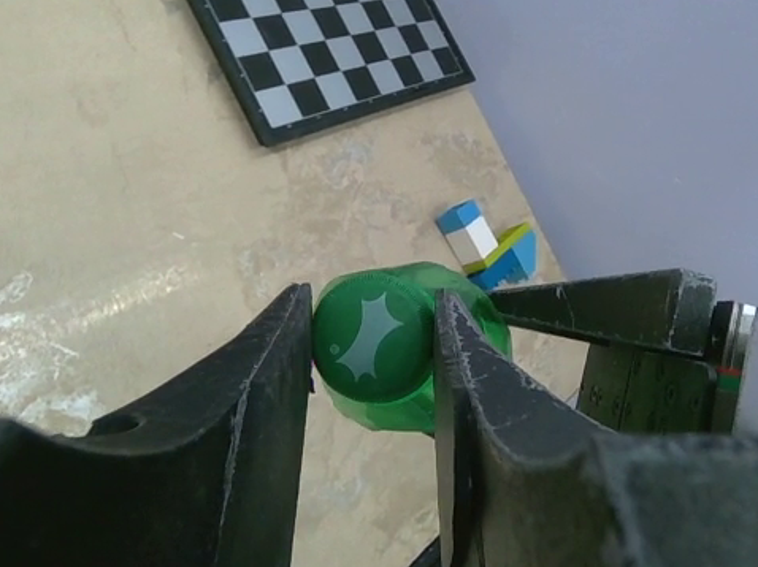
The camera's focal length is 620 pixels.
[request] Dragging both straight at the camera, does the blue-and-white block at (462, 225) reach it after the green bottle at (373, 322)?
[reply] yes
[request] If this photo were converted to a disparity image with closer points shown lighter, which would be lighter, the green bottle at (373, 322) or the blue-and-white block at (462, 225)?
[reply] the green bottle
